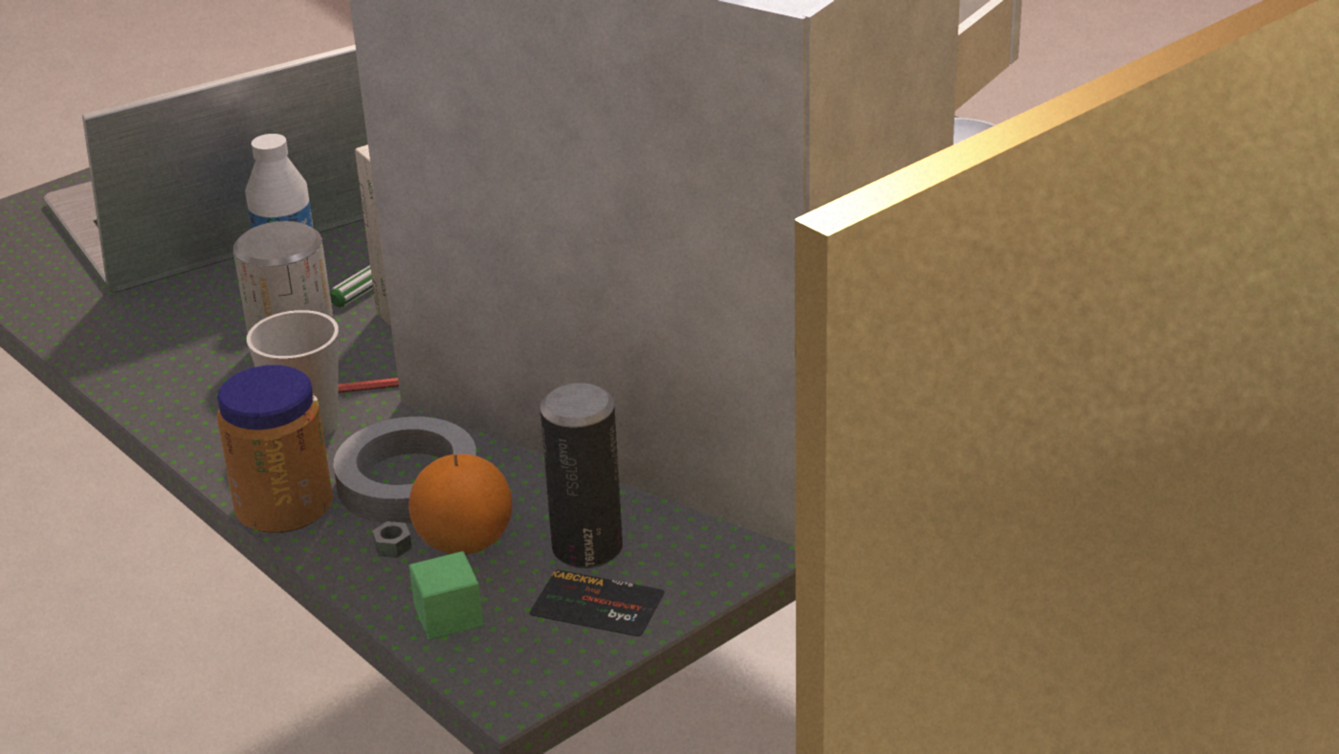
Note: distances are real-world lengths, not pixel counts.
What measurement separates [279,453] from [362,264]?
1.386ft

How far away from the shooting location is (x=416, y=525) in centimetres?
149.7

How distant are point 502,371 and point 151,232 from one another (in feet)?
1.415

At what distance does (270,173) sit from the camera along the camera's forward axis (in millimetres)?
1780

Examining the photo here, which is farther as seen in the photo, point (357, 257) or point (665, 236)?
point (357, 257)

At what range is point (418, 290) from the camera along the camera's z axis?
1.615 metres

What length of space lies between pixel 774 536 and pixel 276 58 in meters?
2.933

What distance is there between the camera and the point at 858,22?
1.342 metres

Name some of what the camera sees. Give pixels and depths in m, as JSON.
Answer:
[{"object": "nut", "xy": [392, 540], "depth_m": 1.516}, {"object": "card", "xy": [597, 603], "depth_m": 1.465}]

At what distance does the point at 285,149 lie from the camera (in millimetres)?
1781

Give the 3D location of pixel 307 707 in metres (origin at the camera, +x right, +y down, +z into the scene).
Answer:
(-0.450, 0.411, 2.529)

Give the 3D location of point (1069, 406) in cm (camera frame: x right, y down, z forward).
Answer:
(20.6, 1.5, 104.5)

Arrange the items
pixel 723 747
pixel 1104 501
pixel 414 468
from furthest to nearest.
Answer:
pixel 723 747 > pixel 414 468 > pixel 1104 501

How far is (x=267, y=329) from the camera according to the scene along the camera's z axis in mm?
1648

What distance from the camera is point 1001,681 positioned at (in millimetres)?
1112

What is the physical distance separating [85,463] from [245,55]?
57.64 inches

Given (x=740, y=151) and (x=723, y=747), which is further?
(x=723, y=747)

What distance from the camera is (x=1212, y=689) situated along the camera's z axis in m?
1.300
